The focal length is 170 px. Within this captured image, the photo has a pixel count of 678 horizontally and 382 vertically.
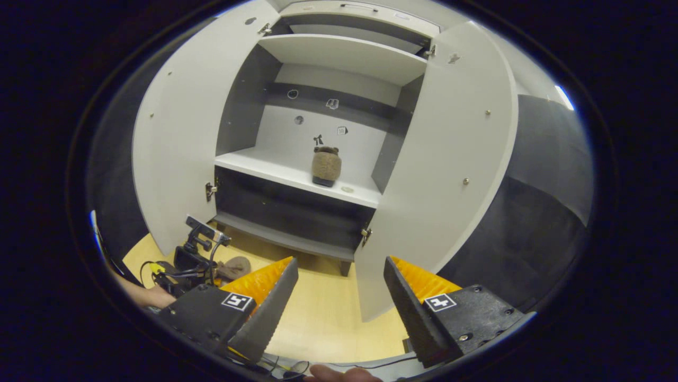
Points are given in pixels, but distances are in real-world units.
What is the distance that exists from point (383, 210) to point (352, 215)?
33.3 centimetres

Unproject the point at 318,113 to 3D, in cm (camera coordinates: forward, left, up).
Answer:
(56.5, 8.1, 34.5)

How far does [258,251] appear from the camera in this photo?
501 millimetres

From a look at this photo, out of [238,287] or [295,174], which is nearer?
[238,287]

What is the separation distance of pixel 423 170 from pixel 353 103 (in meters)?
0.46

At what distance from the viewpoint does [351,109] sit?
55.4 centimetres

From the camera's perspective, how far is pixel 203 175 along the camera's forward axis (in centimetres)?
33.4

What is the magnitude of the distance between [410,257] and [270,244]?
0.50 metres

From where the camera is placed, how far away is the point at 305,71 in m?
0.49

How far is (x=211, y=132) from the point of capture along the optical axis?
307 millimetres

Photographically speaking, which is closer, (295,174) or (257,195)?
(295,174)

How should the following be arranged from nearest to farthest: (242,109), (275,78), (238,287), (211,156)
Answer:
(238,287), (211,156), (242,109), (275,78)

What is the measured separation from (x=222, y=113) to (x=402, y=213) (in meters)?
0.52

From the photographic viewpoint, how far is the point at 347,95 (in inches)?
20.94

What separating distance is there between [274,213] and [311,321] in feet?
1.35

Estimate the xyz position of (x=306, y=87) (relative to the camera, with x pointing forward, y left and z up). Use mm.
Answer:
(520, 128, 468)

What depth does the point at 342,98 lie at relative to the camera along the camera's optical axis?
21.19 inches

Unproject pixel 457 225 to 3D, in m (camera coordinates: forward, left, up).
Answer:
(0.152, -0.130, -0.038)

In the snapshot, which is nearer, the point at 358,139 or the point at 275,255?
the point at 275,255

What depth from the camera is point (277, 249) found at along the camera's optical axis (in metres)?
0.55

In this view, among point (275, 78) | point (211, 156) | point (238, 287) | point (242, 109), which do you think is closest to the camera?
point (238, 287)

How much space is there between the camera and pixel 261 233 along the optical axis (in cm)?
43.5

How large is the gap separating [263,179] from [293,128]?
0.898 ft
